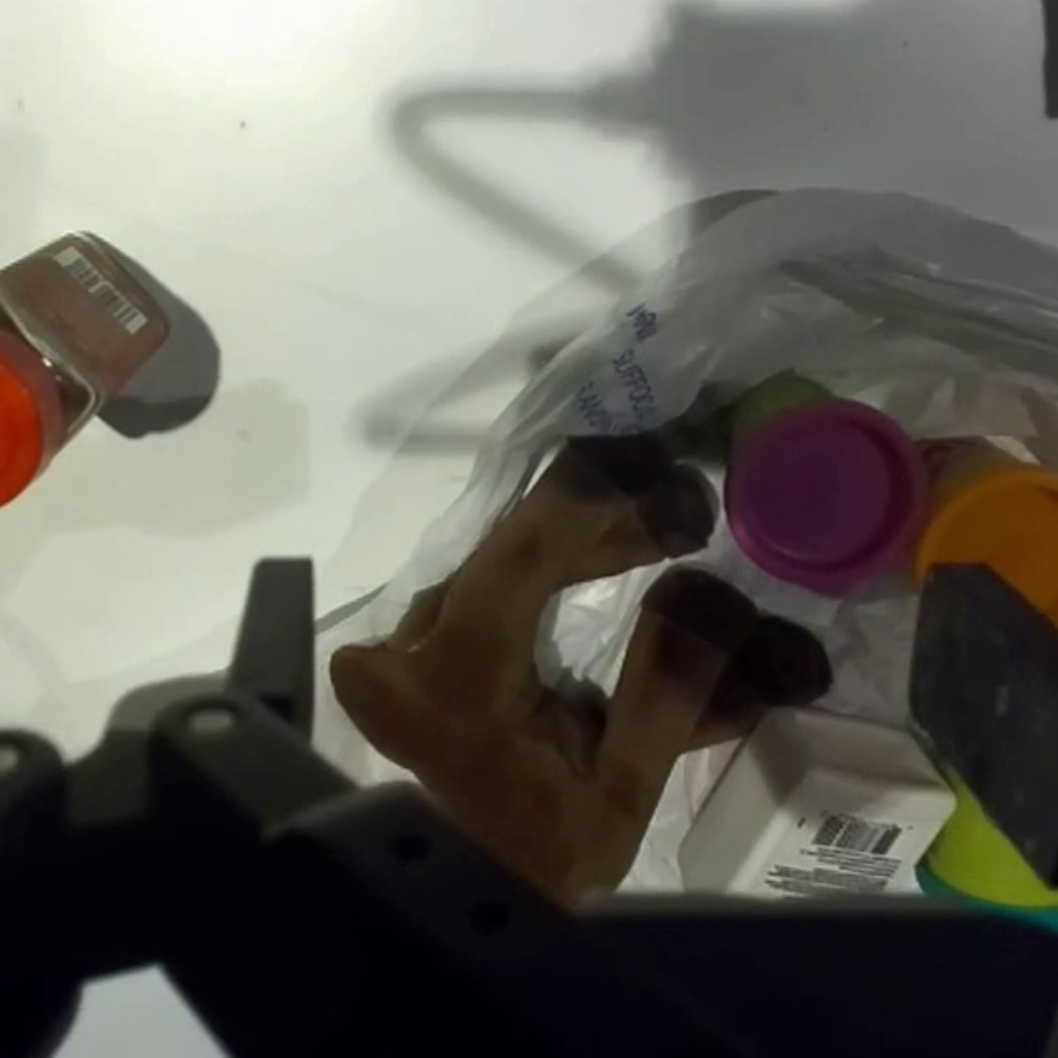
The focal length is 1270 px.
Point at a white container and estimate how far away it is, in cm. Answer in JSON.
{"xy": [812, 781], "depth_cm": 36.1}
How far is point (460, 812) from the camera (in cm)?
37.6
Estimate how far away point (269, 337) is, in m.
0.388
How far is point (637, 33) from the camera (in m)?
0.350
